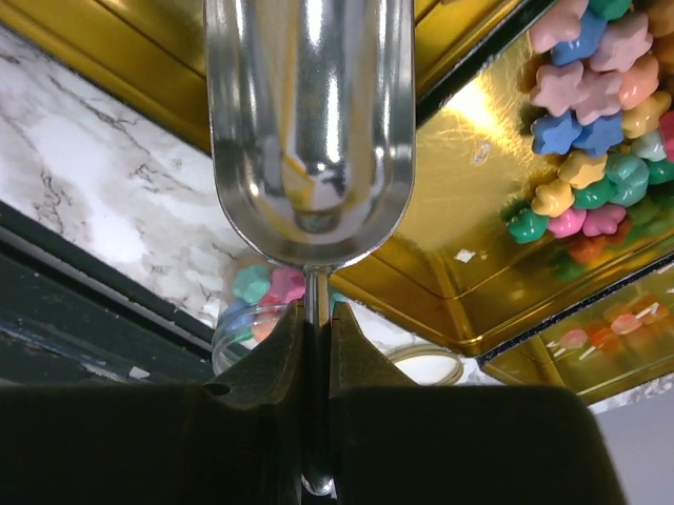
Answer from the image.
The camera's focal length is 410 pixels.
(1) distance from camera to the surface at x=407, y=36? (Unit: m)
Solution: approximately 0.108 metres
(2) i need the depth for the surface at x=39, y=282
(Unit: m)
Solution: approximately 0.255 metres
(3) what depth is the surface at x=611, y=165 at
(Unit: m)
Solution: approximately 0.217 metres
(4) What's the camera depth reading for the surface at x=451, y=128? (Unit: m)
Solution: approximately 0.204 metres
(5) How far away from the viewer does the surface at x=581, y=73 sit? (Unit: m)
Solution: approximately 0.175 metres
